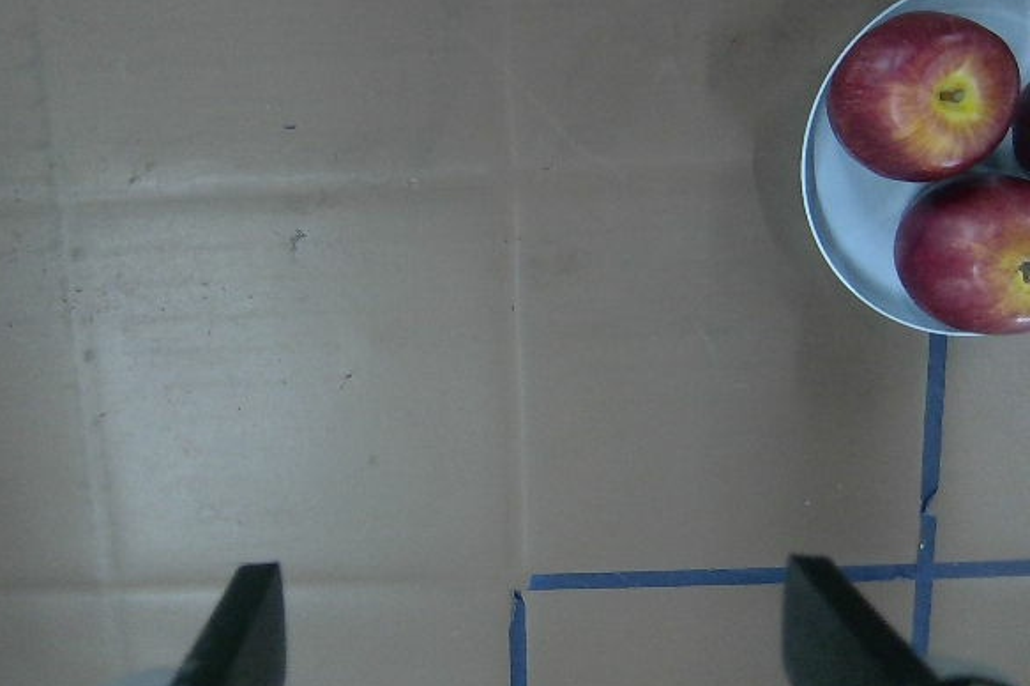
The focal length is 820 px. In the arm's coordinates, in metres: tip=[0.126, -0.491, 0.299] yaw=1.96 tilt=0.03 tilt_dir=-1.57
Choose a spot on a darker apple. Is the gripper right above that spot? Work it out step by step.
Darker apple: at (921, 96)
Where the gripper would land: (508, 338)
Gap right in the picture ≈ 0.184 m
Gap up in the picture ≈ 0.116 m
Picture right, in the arm's axes = (cos(yaw), sin(yaw)) = (cos(1.96), sin(1.96)) = (-0.379, 0.925)
Picture up, in the arm's axes = (-sin(yaw), cos(yaw)) = (-0.925, -0.379)
Move = gap right × picture right + gap up × picture up = 0.184 × (-0.379, 0.925) + 0.116 × (-0.925, -0.379) = (-0.177, 0.126) m
Goal = tip + move = (0.126, -0.491) + (-0.177, 0.126) = (-0.051, -0.365) m
Distance to move = √((-0.177)² + 0.126²) = 0.217 m
Lined up (within 0.02 m)? 0.217 ≥ 0.02, so no
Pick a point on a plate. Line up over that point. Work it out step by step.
Plate: at (855, 207)
Where the gripper would land: (508, 338)
Gap right in the picture ≈ 0.183 m
Gap up in the picture ≈ 0.067 m
Picture right, in the arm's axes = (cos(yaw), sin(yaw)) = (cos(1.96), sin(1.96)) = (-0.379, 0.925)
Picture up, in the arm's axes = (-sin(yaw), cos(yaw)) = (-0.925, -0.379)
Move = gap right × picture right + gap up × picture up = 0.183 × (-0.379, 0.925) + 0.067 × (-0.925, -0.379) = (-0.131, 0.144) m
Goal = tip + move = (0.126, -0.491) + (-0.131, 0.144) = (-0.005, -0.347) m
Distance to move = √((-0.131)² + 0.144²) = 0.195 m
Lined up already (within 0.02 m)? 0.195 ≥ 0.02, so no
